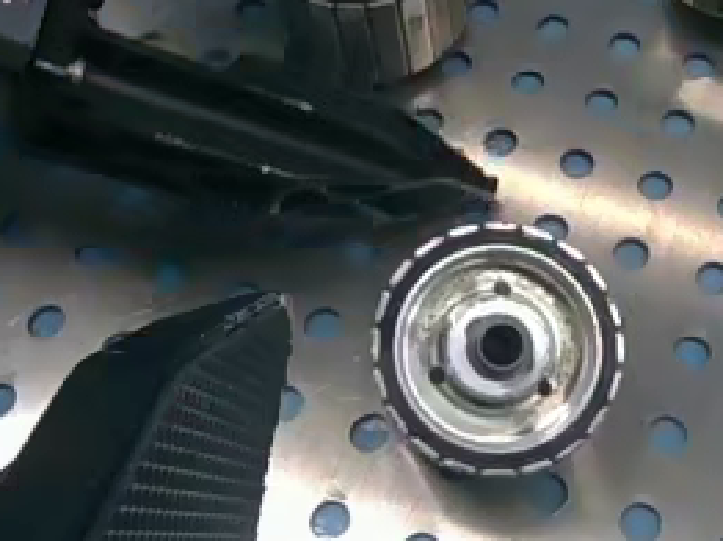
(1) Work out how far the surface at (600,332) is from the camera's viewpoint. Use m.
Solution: 0.165m
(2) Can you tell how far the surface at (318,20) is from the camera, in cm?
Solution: 21.0cm
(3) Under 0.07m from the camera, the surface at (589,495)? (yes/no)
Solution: no
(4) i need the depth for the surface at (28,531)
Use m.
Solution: 0.068m
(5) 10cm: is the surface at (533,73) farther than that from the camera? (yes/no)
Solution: yes
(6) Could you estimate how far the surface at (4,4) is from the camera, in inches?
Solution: 6.3in
